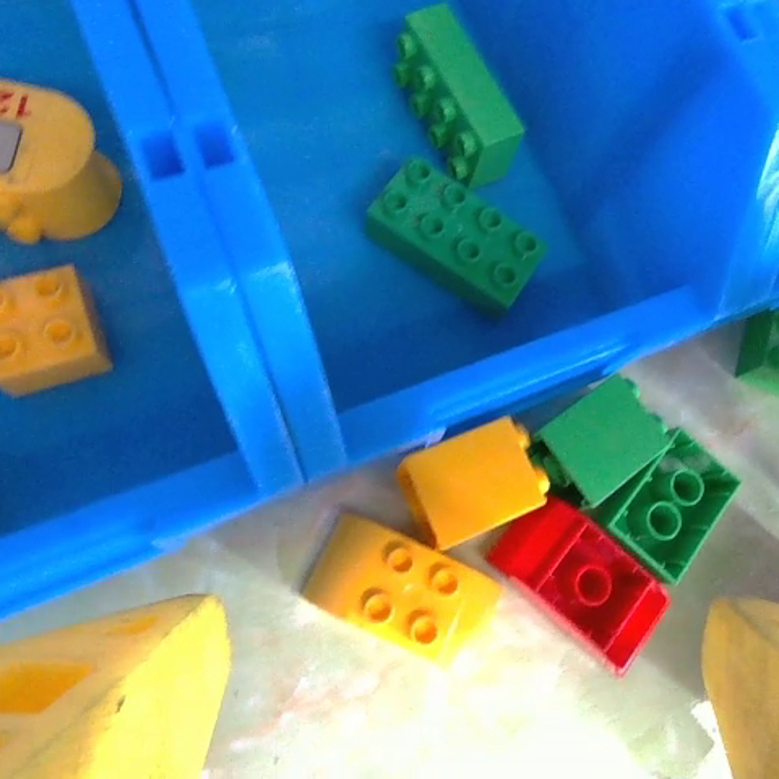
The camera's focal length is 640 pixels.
(1) A curtain drawn sideways across the camera's view hides the yellow lego at (23,171) sooner than the red lego at (581,576). Was it drawn from the left or right? Answer in JSON.
Solution: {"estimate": "left"}
(2) Zoomed in at the bottom of this image and scrolling up, which of the yellow lego at (23,171) or the red lego at (581,576) comes into view first? Answer in JSON.
Solution: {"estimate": "the red lego"}
(3) When listing objects in order starting from the image's right edge, does the red lego at (581,576) come before or after the gripper? Answer in JSON.
Solution: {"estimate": "before"}
(4) If you push the yellow lego at (23,171) sideways from its right side, as seen from the camera, does it move toward the gripper or away from the gripper? Answer in JSON.
Solution: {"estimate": "away from the gripper"}
